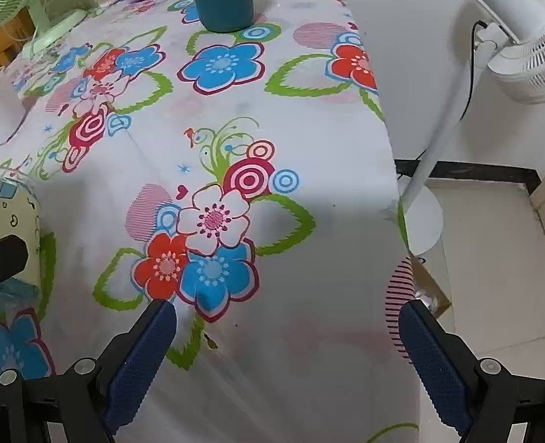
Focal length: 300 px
> camera to the spot at (260, 43) distance pls
[meters] Answer in JSON.
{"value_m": 0.25}
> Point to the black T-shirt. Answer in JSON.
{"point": null}
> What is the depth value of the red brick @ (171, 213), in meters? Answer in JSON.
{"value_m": null}
> What depth would a depth sensor at the camera report for the spot at (153, 250), in meters? Answer in JSON.
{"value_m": 0.16}
> Give a pixel on the tablecloth, and its distance along the optical axis in meters. Answer in JSON.
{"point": [240, 106], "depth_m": 0.21}
